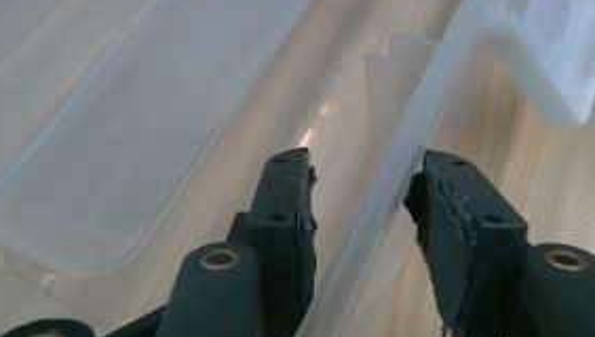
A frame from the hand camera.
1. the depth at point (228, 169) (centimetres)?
The z-distance from the camera to point (228, 169) is 21.8 centimetres.
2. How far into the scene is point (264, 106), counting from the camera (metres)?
Looking through the camera, point (264, 106) is about 0.234 metres away.
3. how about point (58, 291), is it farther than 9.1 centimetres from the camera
yes
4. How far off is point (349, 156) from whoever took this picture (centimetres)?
Point (349, 156) has a depth from the camera of 20.9 centimetres.
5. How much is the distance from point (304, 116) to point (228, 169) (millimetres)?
Point (304, 116) and point (228, 169) are 45 millimetres apart.
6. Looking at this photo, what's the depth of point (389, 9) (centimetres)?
From the lens, point (389, 9) is about 25.3 centimetres away.
